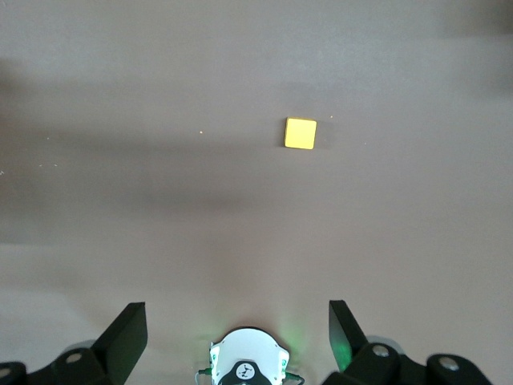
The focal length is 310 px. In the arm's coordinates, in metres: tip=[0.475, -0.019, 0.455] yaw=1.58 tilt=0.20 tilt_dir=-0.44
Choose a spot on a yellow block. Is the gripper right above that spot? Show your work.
Yellow block: at (300, 130)
Going straight down, the gripper lands at: (270, 155)
Offset right in the image ≈ 0.053 m
Offset up in the image ≈ 0.053 m
Image right, in the arm's axes = (cos(yaw), sin(yaw)) = (cos(1.58), sin(1.58)) = (-0.009, 1.000)
Image up, in the arm's axes = (-sin(yaw), cos(yaw)) = (-1.000, -0.009)
Move = offset right × image right + offset up × image up = 0.053 × (-0.009, 1.000) + 0.053 × (-1.000, -0.009) = (-0.053, 0.053) m
New position = tip + move = (0.475, -0.019) + (-0.053, 0.053) = (0.422, 0.034) m
Distance to move = √((-0.053)² + 0.053²) = 0.075 m
Lined up (within 0.02 m)? 0.075 ≥ 0.02, so no
